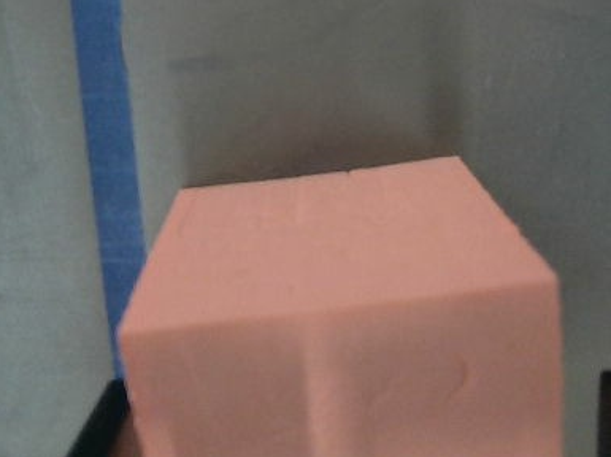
In the left-right direction, the orange block is displaced from the claw by 8 millimetres left.
